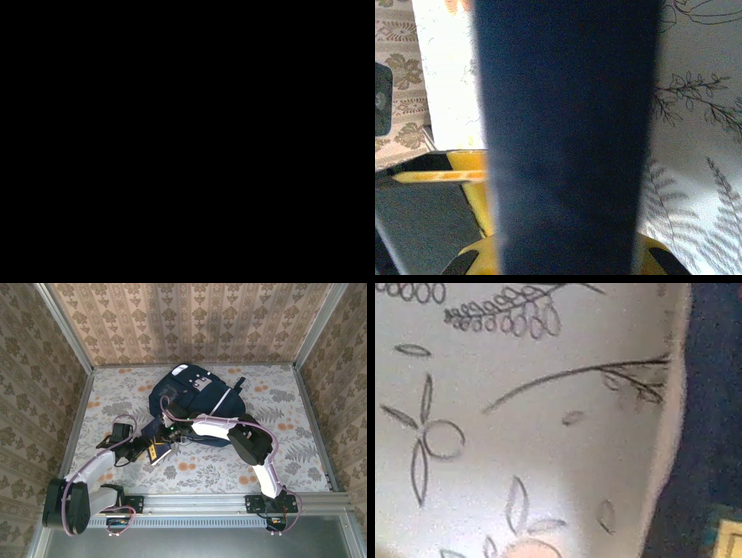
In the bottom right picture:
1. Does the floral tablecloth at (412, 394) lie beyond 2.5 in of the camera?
Yep.
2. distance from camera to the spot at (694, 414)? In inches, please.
About 4.2 in.
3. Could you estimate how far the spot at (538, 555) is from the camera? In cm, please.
About 10.6 cm.
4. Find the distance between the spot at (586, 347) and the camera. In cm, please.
About 10.2 cm.
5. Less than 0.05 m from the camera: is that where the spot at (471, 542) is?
Nope.
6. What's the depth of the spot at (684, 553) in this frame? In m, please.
About 0.107 m.
